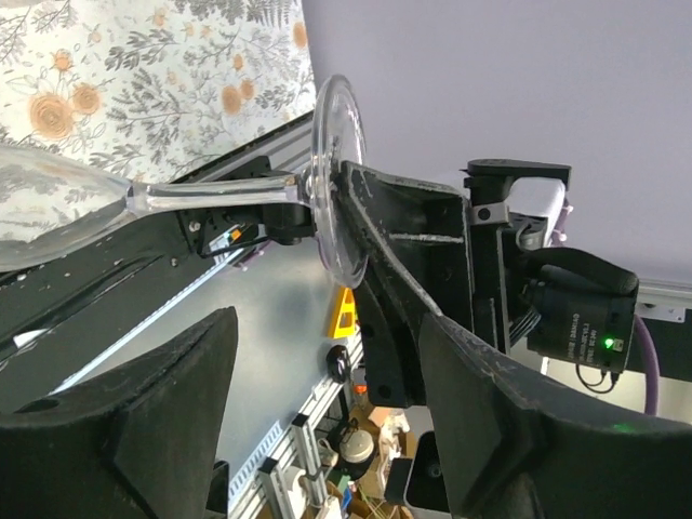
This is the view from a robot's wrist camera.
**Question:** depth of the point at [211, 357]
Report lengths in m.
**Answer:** about 0.11 m

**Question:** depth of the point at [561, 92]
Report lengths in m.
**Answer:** about 0.70 m

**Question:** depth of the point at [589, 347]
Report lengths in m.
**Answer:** about 0.26 m

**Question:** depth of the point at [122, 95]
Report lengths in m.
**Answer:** about 0.50 m

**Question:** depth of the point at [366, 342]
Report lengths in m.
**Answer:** about 0.22 m

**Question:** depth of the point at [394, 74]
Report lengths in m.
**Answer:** about 0.80 m

